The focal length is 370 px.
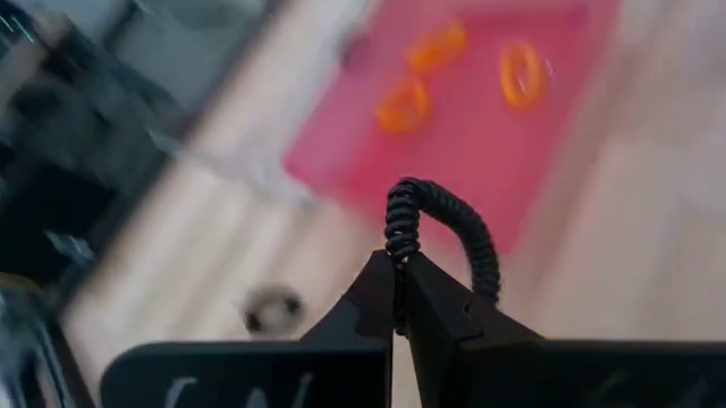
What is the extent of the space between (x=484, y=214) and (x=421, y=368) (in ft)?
0.636

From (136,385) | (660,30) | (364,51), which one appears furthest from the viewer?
(364,51)

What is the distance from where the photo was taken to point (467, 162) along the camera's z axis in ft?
0.945

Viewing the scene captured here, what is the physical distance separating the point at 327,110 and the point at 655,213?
24.6 cm

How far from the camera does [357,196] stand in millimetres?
327

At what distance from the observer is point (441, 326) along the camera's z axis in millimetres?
68

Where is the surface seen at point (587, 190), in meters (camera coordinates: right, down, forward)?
(0.143, -0.011, 0.236)

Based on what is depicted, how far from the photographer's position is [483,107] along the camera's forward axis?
1.001ft

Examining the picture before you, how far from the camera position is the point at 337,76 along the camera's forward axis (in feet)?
1.049

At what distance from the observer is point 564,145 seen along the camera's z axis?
0.257 meters

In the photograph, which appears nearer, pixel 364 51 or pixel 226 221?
pixel 364 51

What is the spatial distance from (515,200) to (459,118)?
0.305ft

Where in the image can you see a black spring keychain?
(437, 231)

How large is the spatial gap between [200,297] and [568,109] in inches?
14.60

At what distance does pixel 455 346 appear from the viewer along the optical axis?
62 mm

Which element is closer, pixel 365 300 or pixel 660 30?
pixel 365 300

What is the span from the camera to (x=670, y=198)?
211 mm

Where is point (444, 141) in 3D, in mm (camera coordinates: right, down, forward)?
(65, -56, 309)
